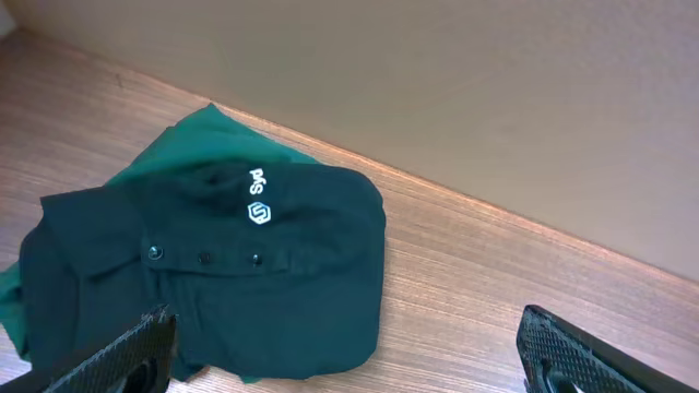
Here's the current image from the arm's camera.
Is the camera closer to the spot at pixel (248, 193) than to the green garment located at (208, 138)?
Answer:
Yes.
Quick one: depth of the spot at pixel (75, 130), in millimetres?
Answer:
401 mm.
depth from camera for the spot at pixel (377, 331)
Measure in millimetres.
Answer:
325 mm.
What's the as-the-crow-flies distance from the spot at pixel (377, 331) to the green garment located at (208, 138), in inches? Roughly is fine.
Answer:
11 in.
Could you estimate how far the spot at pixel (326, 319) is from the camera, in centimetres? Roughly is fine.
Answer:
31 cm.
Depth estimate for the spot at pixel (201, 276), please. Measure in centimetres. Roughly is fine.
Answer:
31 cm.
